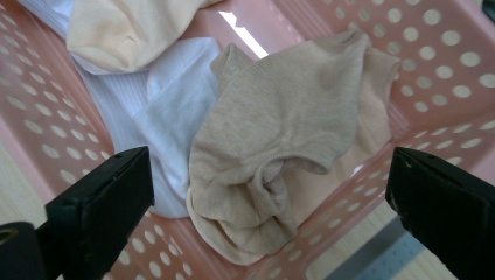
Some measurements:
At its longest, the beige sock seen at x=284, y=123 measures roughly 0.171 m.
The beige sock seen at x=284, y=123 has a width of 0.122 m.
